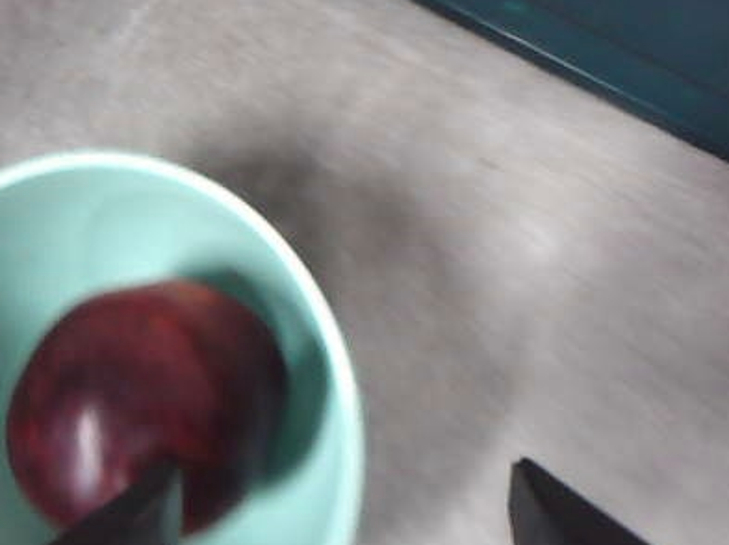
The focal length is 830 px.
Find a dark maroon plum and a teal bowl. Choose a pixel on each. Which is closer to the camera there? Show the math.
Dark maroon plum: at (164, 369), depth: about 17.6 cm
Teal bowl: at (56, 230), depth: about 20.5 cm
Comparison: 17.6 < 20.5
Answer: dark maroon plum
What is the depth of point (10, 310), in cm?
21.6
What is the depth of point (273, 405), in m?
0.198
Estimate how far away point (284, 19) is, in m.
0.234
